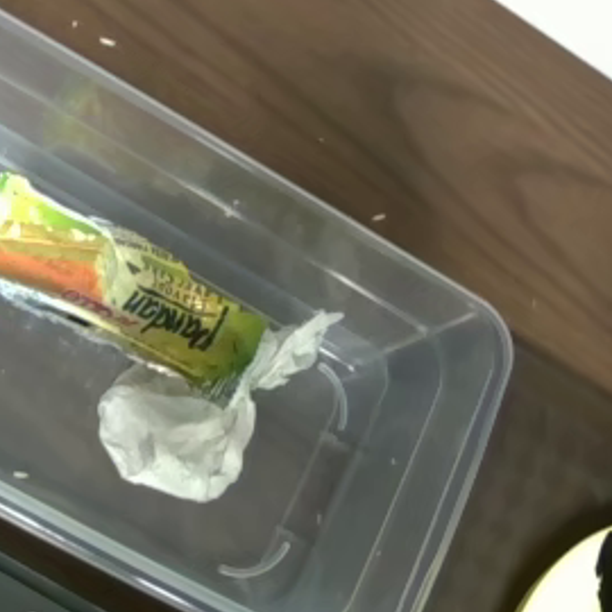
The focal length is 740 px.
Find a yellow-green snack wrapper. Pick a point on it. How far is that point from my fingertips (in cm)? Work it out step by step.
Where the fingertips would meet: pixel (258, 568), depth ≈ 9.5 cm
Yellow-green snack wrapper: pixel (87, 268), depth ≈ 30.0 cm
Forward = object depth - fingertip depth = 30.0 - 9.5 = 20.5 cm
Right of the fingertips ≈ -7.2 cm
Down from the fingertips ≈ -5.0 cm
Total distance = √(forward² + right² + down²) = √(20.5² + (-7.2)² + (-5.0)²) = 22.3 cm
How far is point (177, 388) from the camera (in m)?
0.287
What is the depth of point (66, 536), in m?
0.271
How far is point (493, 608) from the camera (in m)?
0.334
